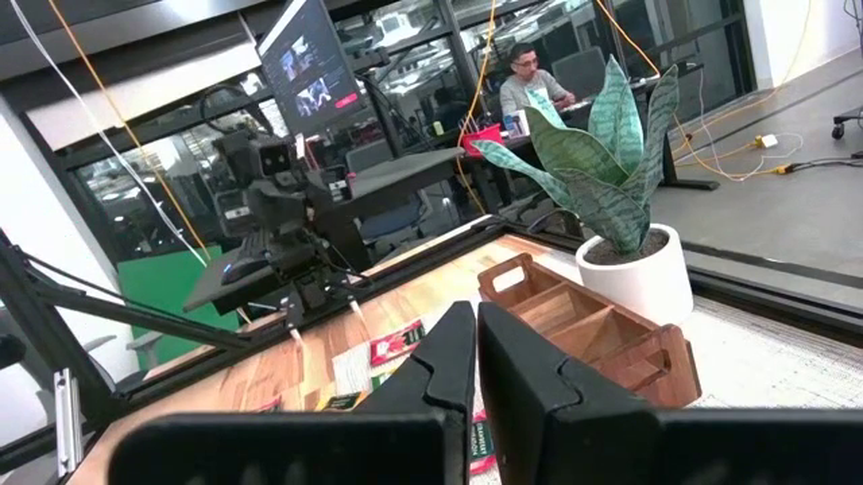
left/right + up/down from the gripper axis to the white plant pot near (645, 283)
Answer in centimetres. 16.2 right; 10.4 down
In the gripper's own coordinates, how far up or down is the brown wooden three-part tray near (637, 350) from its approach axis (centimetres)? 11.3 down
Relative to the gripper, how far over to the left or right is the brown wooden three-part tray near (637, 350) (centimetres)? 12.1 right
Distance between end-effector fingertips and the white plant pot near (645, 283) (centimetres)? 30.5
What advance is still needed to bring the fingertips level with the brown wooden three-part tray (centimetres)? 15.2
